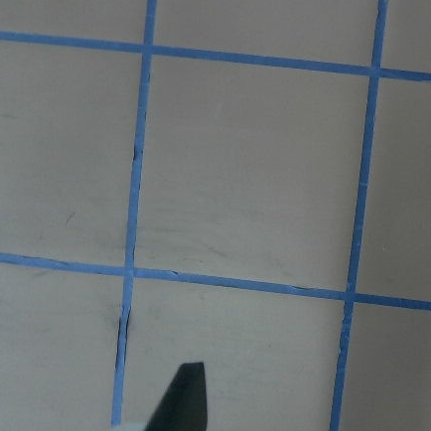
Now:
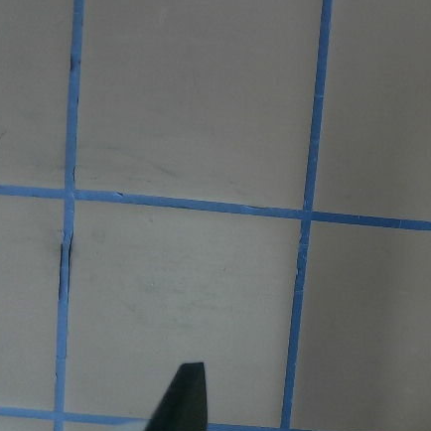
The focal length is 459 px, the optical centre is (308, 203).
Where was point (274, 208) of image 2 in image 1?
[318, 289]
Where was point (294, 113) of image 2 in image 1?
[339, 200]
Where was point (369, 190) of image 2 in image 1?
[411, 274]
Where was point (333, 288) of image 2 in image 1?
[374, 368]
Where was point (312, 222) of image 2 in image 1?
[355, 304]
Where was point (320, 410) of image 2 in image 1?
out of view
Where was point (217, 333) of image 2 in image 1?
[262, 407]
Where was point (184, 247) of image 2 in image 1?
[232, 324]
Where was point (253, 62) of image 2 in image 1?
[301, 152]
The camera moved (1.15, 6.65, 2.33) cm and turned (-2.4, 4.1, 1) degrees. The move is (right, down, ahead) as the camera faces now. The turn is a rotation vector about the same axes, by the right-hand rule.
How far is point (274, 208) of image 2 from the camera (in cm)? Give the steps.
Same point in image 1: (318, 289)
Lens distortion: small
With the camera's turn undone = (318, 289) rotated by (2.4, -4.1, -1) degrees = (287, 269)
Parallax in y = 269 - 208 = 61 px
Pixels from centre = 269 - 203 = 66 px
Depth = (focal length · move down - pixels from centre · move ahead) / parallax = (459 · 6.65 - 66 · 2.33) / 61 = (3052.35 - 153.78) / 61 = 2898.57 / 61 = 47.5 cm
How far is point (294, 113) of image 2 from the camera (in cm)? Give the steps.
Same point in image 1: (339, 200)
Lens distortion: small
With the camera's turn undone = (339, 200) rotated by (2.4, -4.1, -1) degrees = (306, 181)
Parallax in y = 181 - 113 = 68 px
Pixels from centre = 181 - 203 = -22 px
Depth = (focal length · move down - pixels from centre · move ahead) / parallax = (459 · 6.65 - (-22) · 2.33) / 68 = (3052.35 - (-51.26)) / 68 = 3103.61 / 68 = 45.6 cm
